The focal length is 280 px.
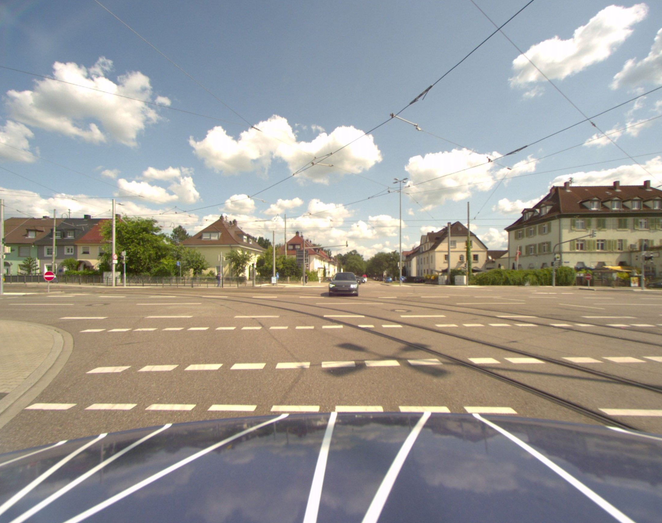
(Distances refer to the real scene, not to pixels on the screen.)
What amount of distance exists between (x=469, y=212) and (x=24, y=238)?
231ft

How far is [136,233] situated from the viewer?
131 feet

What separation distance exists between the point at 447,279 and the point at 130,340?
145 feet

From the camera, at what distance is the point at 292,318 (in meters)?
9.26

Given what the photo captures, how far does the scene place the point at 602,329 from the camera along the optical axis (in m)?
7.37

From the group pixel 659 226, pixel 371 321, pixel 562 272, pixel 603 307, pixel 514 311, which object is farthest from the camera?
pixel 659 226

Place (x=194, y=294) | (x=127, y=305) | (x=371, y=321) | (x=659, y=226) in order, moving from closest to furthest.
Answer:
(x=371, y=321)
(x=127, y=305)
(x=194, y=294)
(x=659, y=226)

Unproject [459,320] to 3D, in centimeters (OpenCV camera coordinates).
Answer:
(417, 190, 879)

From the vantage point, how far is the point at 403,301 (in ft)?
46.1

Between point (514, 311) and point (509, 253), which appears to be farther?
point (509, 253)

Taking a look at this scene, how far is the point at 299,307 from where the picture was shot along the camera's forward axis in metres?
11.9

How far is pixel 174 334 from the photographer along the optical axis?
24.0 ft

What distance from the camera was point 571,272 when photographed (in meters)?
34.9

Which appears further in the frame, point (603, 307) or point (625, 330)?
point (603, 307)

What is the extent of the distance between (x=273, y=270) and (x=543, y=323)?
1587 inches

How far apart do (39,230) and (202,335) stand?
195 feet

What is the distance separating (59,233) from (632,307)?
6788 centimetres

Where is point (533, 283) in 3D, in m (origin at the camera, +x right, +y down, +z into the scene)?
(26.63, 2.92, 35.87)

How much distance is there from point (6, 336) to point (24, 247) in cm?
5543

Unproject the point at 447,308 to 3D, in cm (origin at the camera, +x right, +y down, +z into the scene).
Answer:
(499, 202, 1164)

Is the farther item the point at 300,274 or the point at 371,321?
the point at 300,274

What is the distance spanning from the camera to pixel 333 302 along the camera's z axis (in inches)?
551

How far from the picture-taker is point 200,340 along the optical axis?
668 cm
